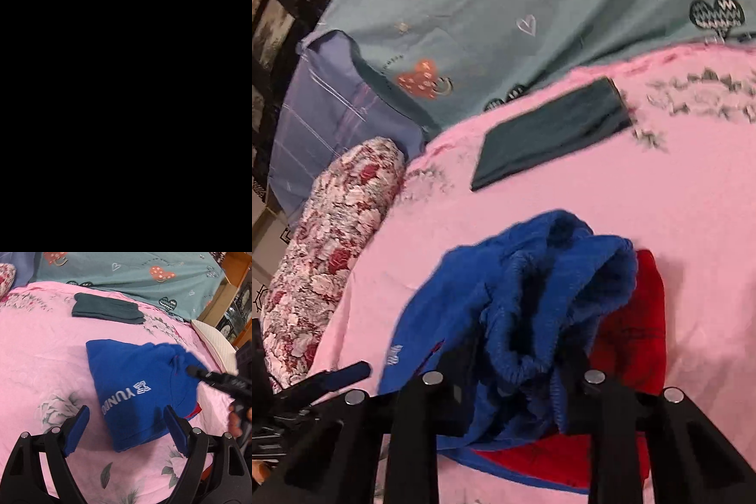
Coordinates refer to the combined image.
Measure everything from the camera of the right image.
The dark folded cloth located at [552, 131] and the blue pants located at [518, 290]: which is further from the camera?
Answer:
the dark folded cloth
What is the Euclidean distance between the spot at pixel [601, 306] and the dark folded cloth located at [552, 131] in centimetres? A rough figure will do. Write numbers in words.
Answer:
thirty-two centimetres
Camera-to-spot at pixel [467, 326] range in centimetres? A rough figure will do. Write numbers in words.
Answer:
eleven centimetres
i need the depth for the spot at pixel [601, 306]
[centimetres] A rough figure will do. Write numbers in words.
Answer:
eleven centimetres
What's the camera's distance to the spot at pixel [423, 90] in centimetres? A rough figure will do. Write numbers in words.
Answer:
sixty-four centimetres
Tell me the distance between the blue pants located at [518, 290] and the spot at pixel [423, 90]. [centimetres] A rough figure will do. Write numbers in words.
Answer:
seventy-five centimetres
the depth at the spot at pixel [454, 347] in centimetres? A rough figure will do. Write numbers in words.
Answer:
ten centimetres
